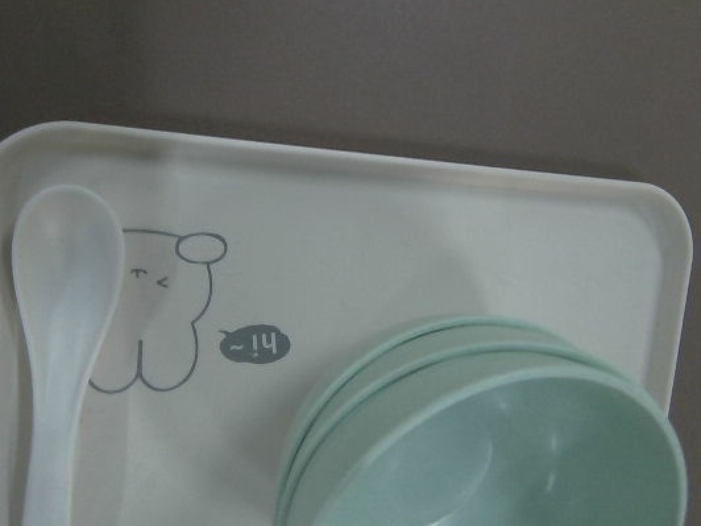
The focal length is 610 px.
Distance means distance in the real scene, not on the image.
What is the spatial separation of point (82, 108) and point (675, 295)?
0.28 m

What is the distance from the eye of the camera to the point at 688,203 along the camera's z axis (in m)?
0.31

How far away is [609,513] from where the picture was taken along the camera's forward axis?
0.828 ft

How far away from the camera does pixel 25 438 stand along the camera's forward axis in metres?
0.23

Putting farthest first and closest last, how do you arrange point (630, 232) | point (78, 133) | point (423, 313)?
point (630, 232)
point (423, 313)
point (78, 133)

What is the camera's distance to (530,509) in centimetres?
26.0

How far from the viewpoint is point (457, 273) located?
0.897 feet

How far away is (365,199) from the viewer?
25.6cm

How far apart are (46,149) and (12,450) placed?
113mm

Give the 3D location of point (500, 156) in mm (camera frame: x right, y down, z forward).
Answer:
(66, -47, 273)

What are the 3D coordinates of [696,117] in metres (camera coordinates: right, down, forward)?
(0.168, -0.070, 0.303)

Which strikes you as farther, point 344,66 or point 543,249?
point 543,249

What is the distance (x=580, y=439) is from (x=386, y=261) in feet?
0.35

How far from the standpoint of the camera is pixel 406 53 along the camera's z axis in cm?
25.2

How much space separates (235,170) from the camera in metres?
0.24

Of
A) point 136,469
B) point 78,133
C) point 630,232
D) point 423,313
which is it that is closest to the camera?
point 78,133

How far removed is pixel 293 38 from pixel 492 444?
0.18 metres

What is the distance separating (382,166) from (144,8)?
0.11m

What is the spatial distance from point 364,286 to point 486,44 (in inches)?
4.57

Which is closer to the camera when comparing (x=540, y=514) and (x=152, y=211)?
(x=152, y=211)

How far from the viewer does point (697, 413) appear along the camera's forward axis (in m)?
0.33

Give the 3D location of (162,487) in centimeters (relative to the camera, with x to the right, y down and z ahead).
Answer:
(-7.6, 9.1, 24.6)

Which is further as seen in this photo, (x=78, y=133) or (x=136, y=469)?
(x=136, y=469)
